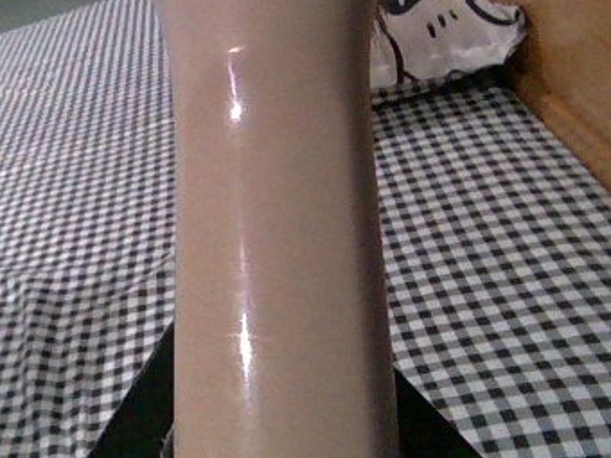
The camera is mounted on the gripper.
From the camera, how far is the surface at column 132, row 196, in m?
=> About 0.911m.
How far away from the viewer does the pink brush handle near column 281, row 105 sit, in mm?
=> About 81mm.
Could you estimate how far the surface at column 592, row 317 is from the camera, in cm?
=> About 62.1cm.
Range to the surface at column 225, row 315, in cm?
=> About 7.4cm.
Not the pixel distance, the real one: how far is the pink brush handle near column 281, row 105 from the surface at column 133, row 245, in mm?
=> About 779mm.
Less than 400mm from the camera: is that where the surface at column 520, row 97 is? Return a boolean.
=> False
